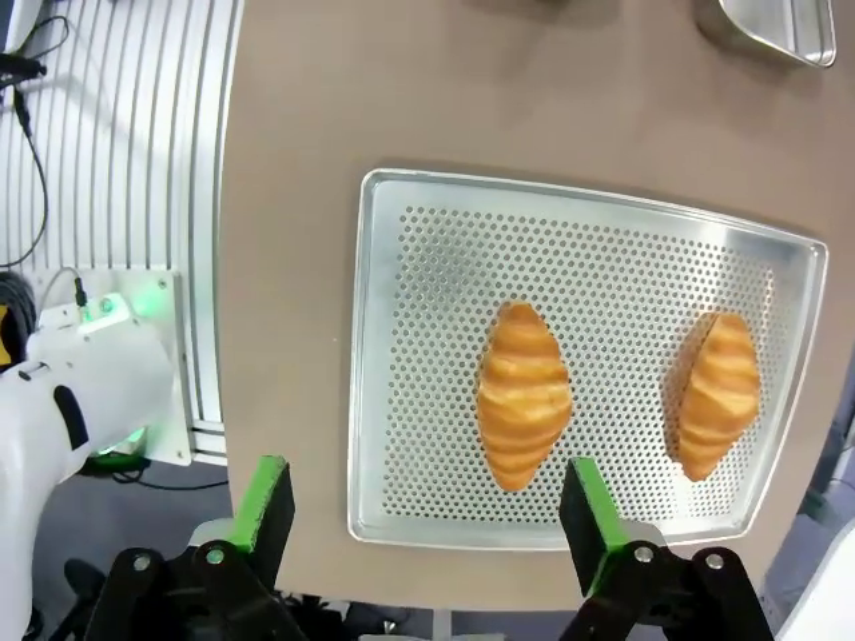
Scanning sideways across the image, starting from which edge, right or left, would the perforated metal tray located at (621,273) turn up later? left
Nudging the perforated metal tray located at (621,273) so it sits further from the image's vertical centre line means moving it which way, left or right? right
